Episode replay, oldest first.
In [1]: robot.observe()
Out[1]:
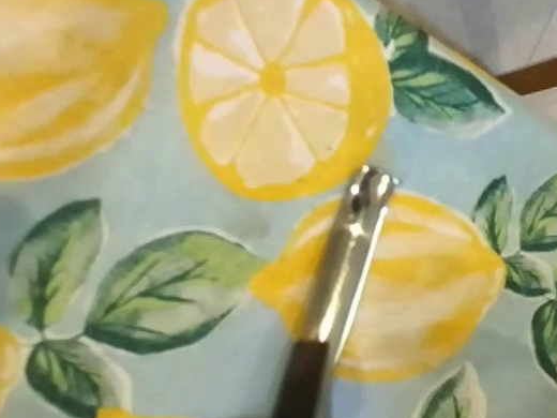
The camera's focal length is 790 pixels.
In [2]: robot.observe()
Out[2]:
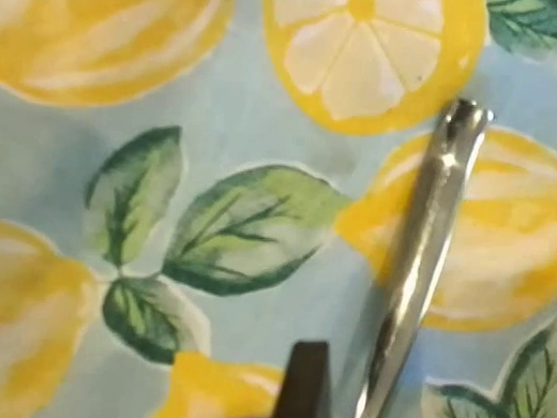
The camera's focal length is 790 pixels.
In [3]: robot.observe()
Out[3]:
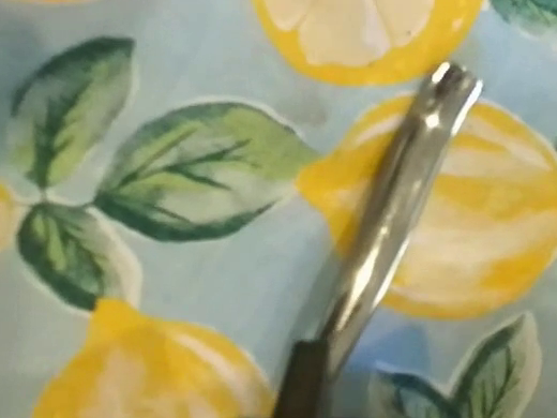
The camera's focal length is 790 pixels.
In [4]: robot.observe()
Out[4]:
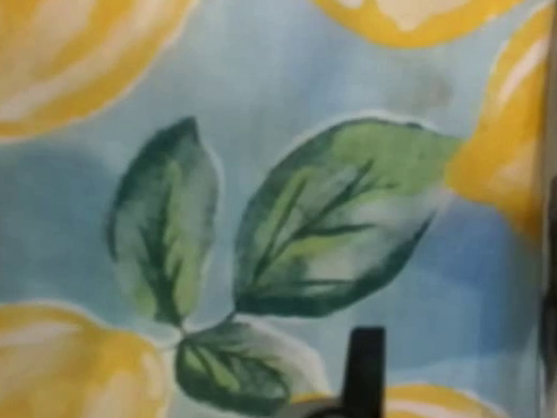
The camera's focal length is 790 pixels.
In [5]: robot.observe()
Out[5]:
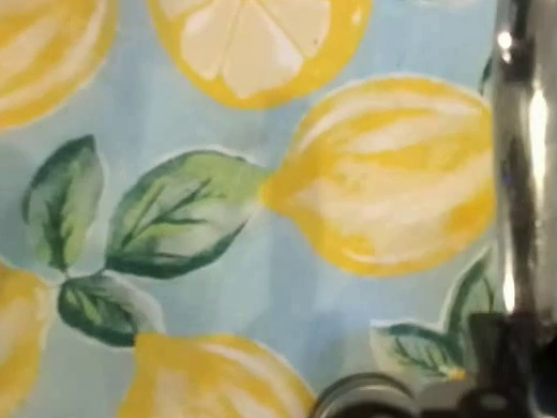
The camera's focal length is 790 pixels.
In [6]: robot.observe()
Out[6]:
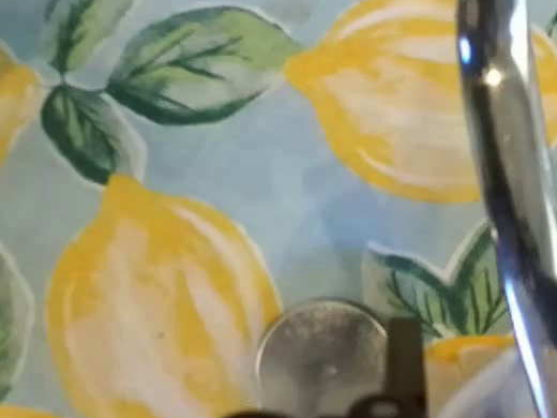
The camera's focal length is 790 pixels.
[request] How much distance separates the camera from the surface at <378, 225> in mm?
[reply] About 243 mm
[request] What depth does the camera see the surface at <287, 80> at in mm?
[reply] About 251 mm
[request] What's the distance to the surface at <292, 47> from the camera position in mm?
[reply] About 253 mm
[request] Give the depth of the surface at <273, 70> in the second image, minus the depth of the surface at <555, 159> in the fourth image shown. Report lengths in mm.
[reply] 75 mm
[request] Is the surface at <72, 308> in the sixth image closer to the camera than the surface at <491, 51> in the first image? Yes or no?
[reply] Yes
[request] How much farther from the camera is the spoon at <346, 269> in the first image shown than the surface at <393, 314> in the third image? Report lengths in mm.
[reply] 39 mm
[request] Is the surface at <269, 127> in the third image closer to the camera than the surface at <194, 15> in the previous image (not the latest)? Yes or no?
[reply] Yes
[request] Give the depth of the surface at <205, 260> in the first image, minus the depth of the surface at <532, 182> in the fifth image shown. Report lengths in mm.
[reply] 109 mm
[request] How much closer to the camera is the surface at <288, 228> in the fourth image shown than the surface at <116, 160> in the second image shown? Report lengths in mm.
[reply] 64 mm
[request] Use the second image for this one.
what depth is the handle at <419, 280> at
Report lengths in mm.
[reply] About 250 mm
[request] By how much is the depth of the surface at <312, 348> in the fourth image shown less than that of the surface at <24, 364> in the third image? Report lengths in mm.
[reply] 34 mm
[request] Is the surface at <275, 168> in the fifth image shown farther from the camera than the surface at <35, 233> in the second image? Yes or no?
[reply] Yes
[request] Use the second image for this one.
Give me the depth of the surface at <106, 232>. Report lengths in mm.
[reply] About 235 mm
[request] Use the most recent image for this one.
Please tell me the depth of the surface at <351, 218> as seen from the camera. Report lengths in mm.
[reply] About 244 mm
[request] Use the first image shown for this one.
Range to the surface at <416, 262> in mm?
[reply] About 280 mm
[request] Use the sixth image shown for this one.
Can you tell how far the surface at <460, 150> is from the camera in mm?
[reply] About 245 mm
